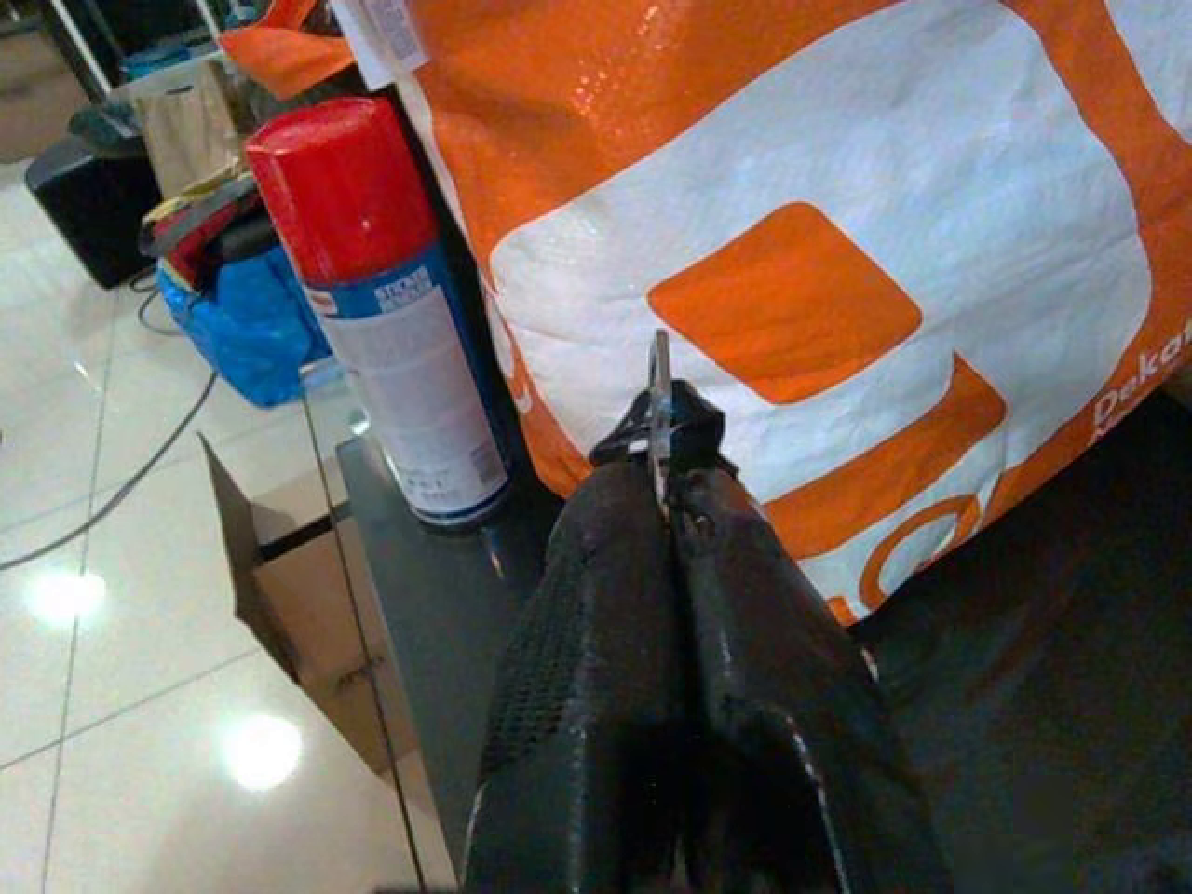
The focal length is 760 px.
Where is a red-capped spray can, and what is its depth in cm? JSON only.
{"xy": [332, 162], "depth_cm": 27.9}
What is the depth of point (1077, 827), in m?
0.261
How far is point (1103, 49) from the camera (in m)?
0.208
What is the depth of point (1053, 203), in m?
0.230
